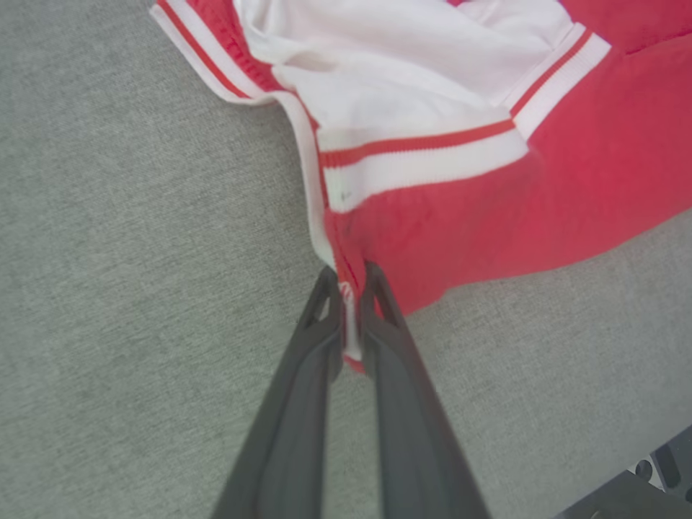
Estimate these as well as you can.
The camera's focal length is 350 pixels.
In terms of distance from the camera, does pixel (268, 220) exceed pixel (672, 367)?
Nope.
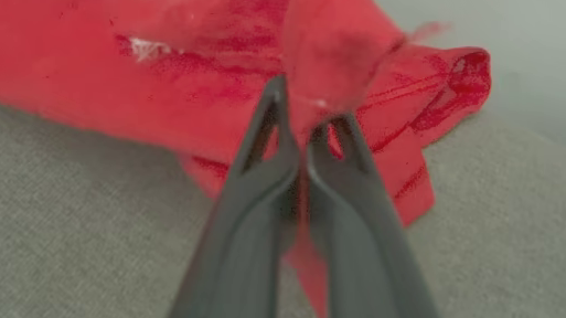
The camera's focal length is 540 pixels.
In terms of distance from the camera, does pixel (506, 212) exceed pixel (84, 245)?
Yep.
